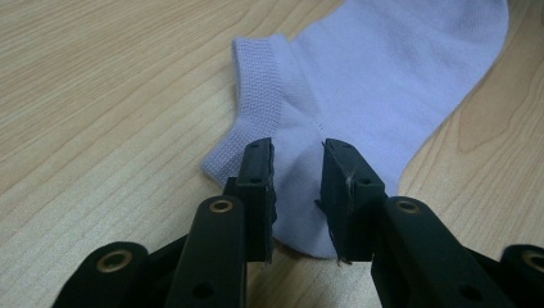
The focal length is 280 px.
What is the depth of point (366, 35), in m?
0.149
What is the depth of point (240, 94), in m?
0.106
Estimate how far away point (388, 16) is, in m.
0.153
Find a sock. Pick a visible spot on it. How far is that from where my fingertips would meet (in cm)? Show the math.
Where the fingertips would meet: pixel (295, 172), depth ≈ 11.4 cm
Sock: pixel (363, 84), depth ≈ 13.6 cm
Ahead = object depth - fingertip depth = 13.6 - 11.4 = 2.2 cm
Right of the fingertips ≈ 3.5 cm
Down from the fingertips ≈ -4.2 cm
Total distance = √(ahead² + right² + down²) = √(2.2² + 3.5² + (-4.2)²) = 5.9 cm
